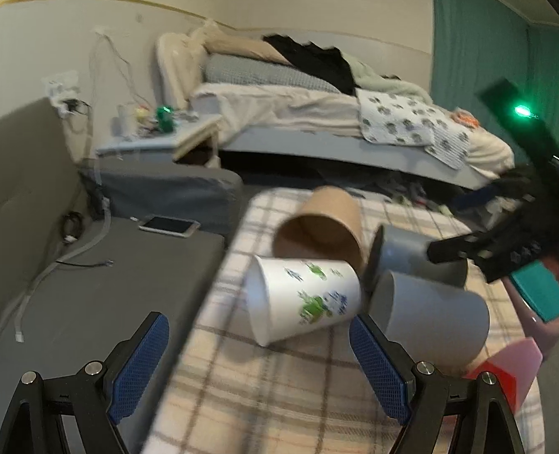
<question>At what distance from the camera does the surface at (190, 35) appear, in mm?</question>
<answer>About 1246 mm.</answer>
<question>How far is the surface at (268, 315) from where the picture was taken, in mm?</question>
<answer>Around 165 mm.</answer>
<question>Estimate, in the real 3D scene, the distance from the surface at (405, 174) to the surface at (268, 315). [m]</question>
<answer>Roughly 1.610 m.</answer>
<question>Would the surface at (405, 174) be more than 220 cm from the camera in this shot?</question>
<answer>no</answer>
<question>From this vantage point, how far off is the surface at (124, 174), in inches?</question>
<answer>Maybe 24.7 in.</answer>
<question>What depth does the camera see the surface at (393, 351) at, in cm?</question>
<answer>7.8 cm or so.</answer>
